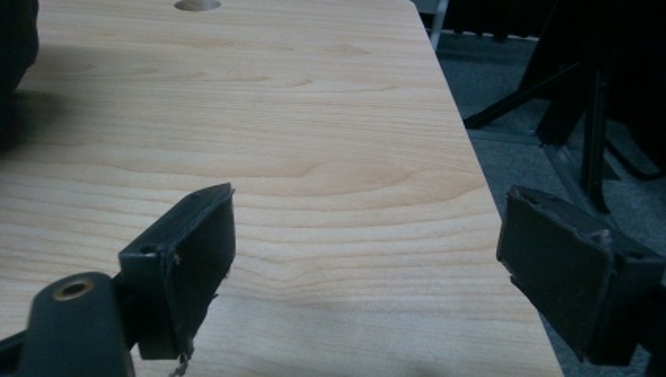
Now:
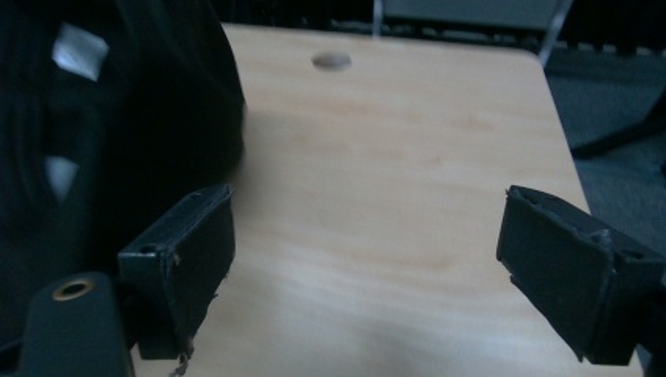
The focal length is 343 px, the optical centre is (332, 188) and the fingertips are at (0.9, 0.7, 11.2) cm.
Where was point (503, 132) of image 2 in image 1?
[378, 57]
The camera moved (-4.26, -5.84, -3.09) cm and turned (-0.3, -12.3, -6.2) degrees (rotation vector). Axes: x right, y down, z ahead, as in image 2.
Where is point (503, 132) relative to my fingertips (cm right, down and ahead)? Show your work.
Same point in image 1: (378, 57)
Lens distortion: small
Without the rotation = (378, 57) rotated by (0.3, 12.3, 6.2) degrees = (472, 57)
Disparity in y = 57 - 132 = -75 px
Pixels from centre = 57 - 188 = -131 px
Depth = (focal length * move down - pixels from centre * move ahead) / disparity = (343 * (-5.84) - (-131) * (-3.09)) / (-75) = (-2003.12 - 404.79) / (-75) = -2407.91 / (-75) = 32.1 cm
Right of the camera = (x - centre x) * depth / focal length = (503 - 332) * 32.1 / 343 = 16.0 cm
Down from the camera = (y - centre y) * depth / focal length = (132 - 188) * 32.1 / 343 = -5.2 cm
Offset = (right, down, depth) - fingertips = (16.0, -5.2, 32.1) - (0.9, 0.7, 11.2) = (15.1, -5.9, 20.9) cm
Between the fingers? no
